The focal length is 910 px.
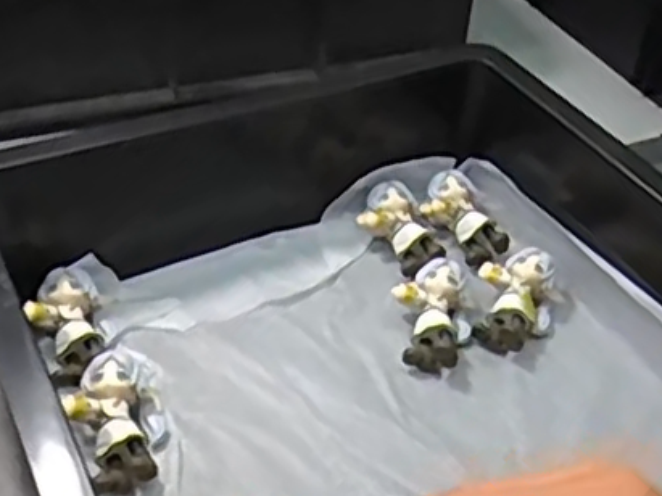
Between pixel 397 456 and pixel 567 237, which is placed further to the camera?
pixel 567 237

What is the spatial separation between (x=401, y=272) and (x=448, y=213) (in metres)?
0.05

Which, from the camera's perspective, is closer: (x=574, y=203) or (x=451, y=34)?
(x=574, y=203)

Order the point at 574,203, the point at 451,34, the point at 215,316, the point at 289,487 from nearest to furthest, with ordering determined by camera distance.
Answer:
the point at 289,487 < the point at 215,316 < the point at 574,203 < the point at 451,34

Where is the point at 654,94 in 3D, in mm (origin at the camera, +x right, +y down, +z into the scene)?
(225, -107, 620)

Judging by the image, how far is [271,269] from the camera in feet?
1.62

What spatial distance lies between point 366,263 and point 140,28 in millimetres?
208

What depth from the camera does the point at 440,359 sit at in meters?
0.44

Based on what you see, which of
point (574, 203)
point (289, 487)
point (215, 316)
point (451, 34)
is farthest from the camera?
point (451, 34)

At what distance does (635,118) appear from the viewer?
0.63 meters

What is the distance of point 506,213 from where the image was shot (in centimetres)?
52.2

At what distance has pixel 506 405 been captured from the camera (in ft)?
1.43

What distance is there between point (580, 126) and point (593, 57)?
229 millimetres

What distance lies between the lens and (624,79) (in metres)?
0.64

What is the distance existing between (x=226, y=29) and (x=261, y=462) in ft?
0.97

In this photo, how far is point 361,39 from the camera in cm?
61.9

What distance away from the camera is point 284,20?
0.59m

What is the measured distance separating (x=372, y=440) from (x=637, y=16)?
36.2 centimetres

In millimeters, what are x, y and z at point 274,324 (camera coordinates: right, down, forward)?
(-29, 39, 466)

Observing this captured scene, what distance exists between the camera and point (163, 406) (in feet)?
1.38

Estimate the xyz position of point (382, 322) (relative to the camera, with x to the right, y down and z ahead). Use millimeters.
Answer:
(27, 39, 471)

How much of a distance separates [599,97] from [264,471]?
15.33 inches

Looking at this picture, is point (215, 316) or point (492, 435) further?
point (215, 316)
